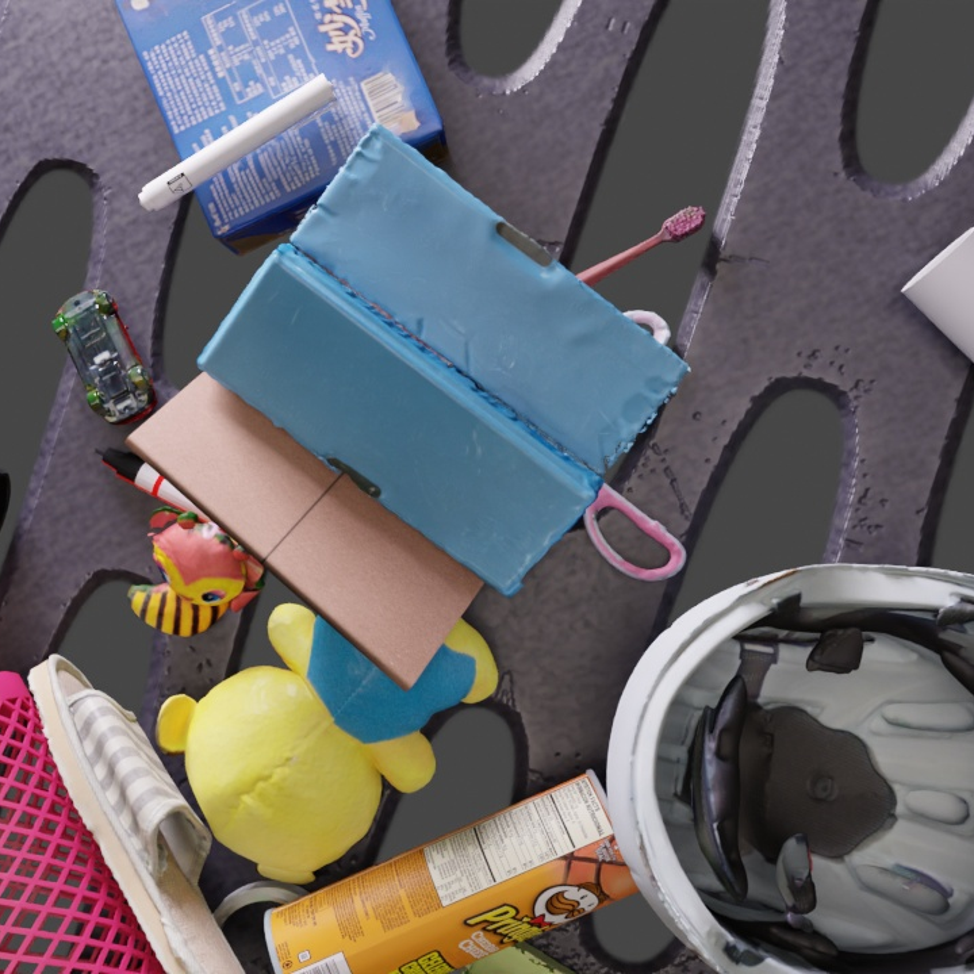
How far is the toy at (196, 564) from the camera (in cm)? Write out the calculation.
Edges: (149, 537), (264, 571)
True size across the line of sight ≈ 7.6 cm
Size in pixels = √((264 - 149)² + (571 - 537)²) = 120 px
Focal length ≈ 1240 px
Distance from the camera = focal length · true size / size in pixels = 1240 · 7.6 / 120 = 78.5 cm
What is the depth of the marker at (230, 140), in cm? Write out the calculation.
Edges: (140, 205), (332, 84)
True size across the line of sight ≈ 13.4 cm
Size in pixels = √((332 - 140)² + (205 - 84)²) = 227 px
Distance from the camera = focal length · true size / size in pixels = 1240 · 13.4 / 227 = 73.2 cm
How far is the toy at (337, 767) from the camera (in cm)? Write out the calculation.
Edges: (216, 838), (471, 624)
True size across the line of sight ≈ 20.4 cm
Size in pixels = √((471 - 216)² + (838 - 624)²) = 333 px
Distance from the camera = focal length · true size / size in pixels = 1240 · 20.4 / 333 = 76.0 cm
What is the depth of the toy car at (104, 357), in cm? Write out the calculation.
Edges: (76, 293), (135, 422)
True size across the line of sight ≈ 9.2 cm
Size in pixels = √((135 - 76)² + (422 - 293)²) = 142 px
Distance from the camera = focal length · true size / size in pixels = 1240 · 9.2 / 142 = 80.3 cm
